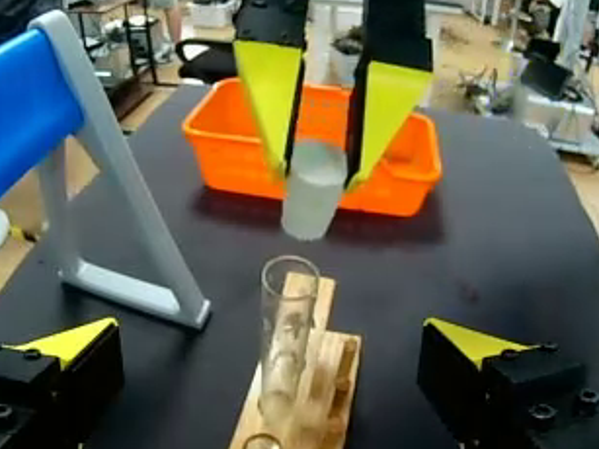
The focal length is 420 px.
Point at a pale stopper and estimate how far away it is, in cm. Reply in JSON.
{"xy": [311, 192], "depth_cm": 11.7}
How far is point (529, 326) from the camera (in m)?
0.329
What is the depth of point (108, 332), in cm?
9.5
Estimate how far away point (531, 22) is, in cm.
353.3
